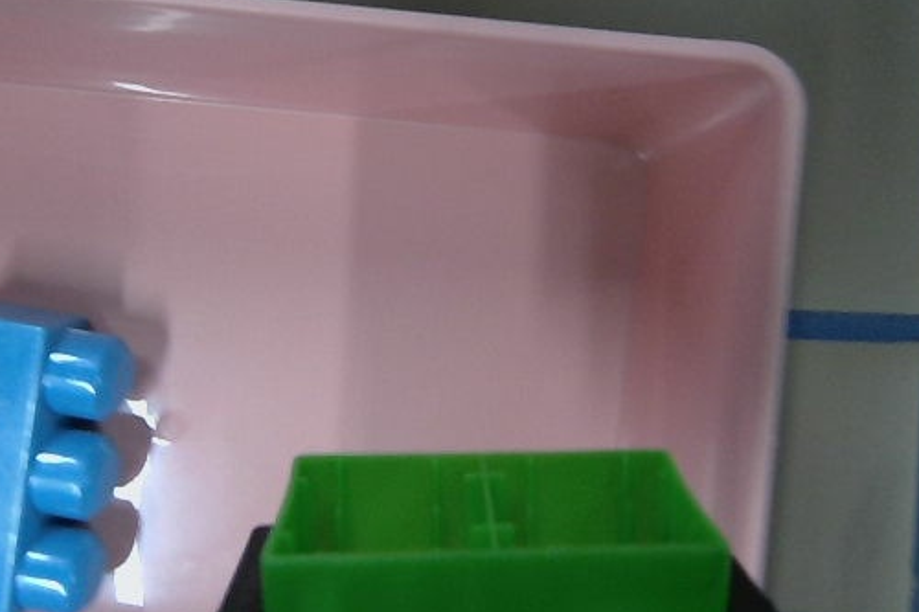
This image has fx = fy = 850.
Judging by the camera view, is the green block near (497, 576) within 6 cm of the gripper's fingertips, straight-line?
A: No
B: Yes

B

I need the blue block near (17, 493) at the green block near (497, 576). Do I move it left or right in the picture?
A: right
B: left

A

Does the blue block near (17, 493) have to move farther from or closer to the camera to get to the green block near (497, 576)?
A: farther
B: closer

B

